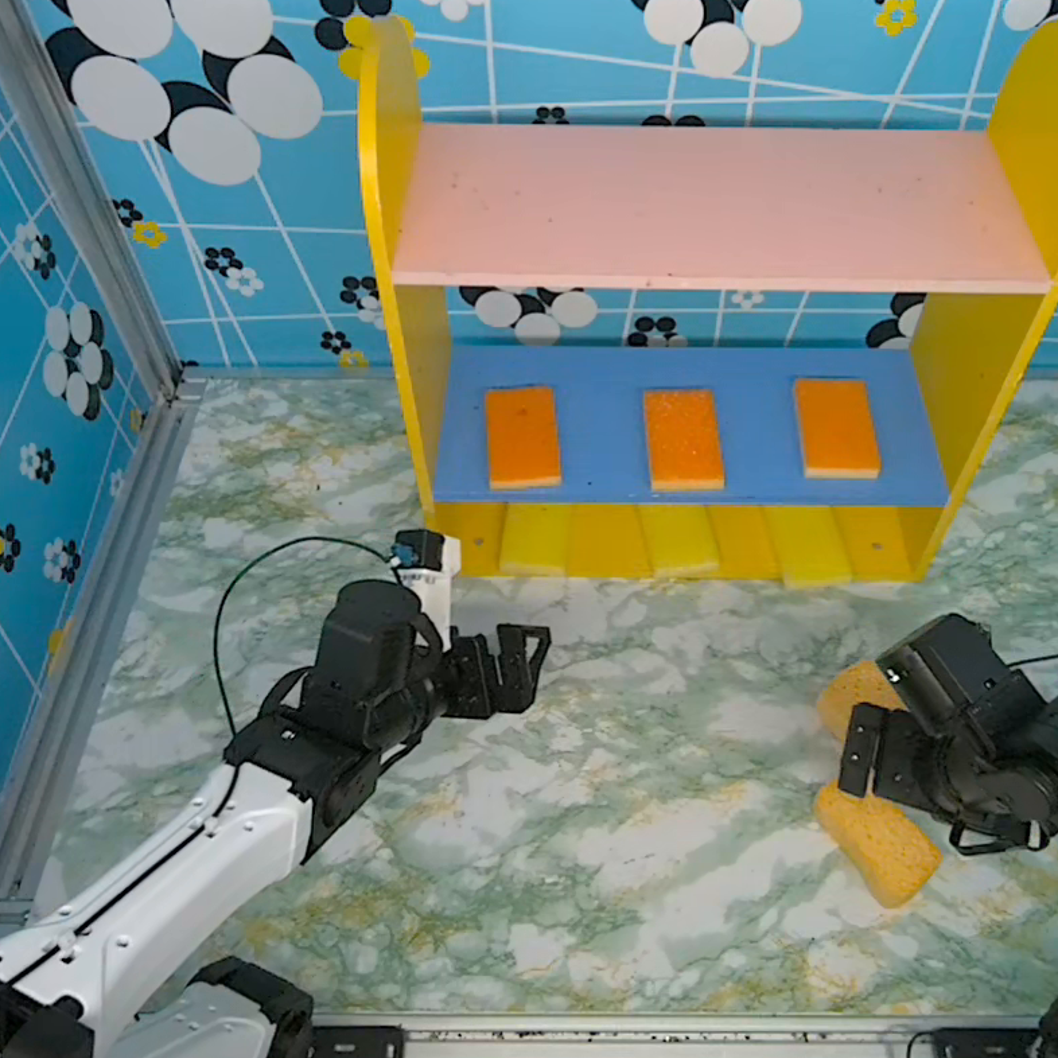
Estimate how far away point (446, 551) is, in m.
0.776
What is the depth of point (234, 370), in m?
1.264
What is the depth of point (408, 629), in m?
0.661
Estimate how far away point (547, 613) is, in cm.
102.3
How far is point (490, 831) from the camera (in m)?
0.881
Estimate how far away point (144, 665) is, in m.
0.986
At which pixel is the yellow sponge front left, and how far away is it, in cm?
(536, 539), 104.6 cm
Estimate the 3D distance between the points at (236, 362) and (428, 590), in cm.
63.6
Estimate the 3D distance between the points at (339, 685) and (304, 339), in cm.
69.1
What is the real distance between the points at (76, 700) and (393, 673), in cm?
49.6
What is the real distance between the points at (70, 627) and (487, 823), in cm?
52.4
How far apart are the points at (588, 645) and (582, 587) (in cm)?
6.7
